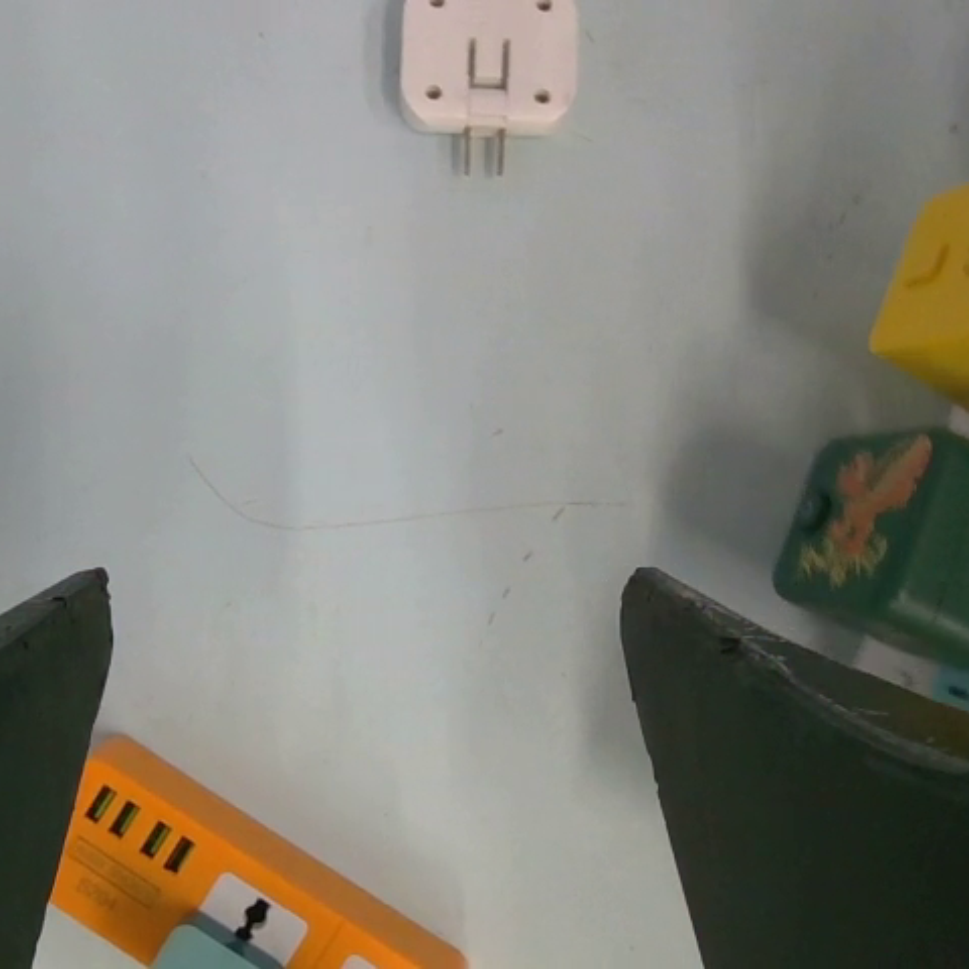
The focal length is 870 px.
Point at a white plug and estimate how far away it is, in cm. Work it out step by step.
Position in the image: (489, 49)
Endpoints: (402, 87), (574, 87)
Size in pixels = 574 − 402 = 172 px
Actual size ≈ 6.3 cm
Depth = focal length × actual size ÷ size in pixels = 870 × 6.3 ÷ 172 = 31.9 cm
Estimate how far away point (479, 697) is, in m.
0.318
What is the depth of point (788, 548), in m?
0.284
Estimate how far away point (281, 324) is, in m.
0.330
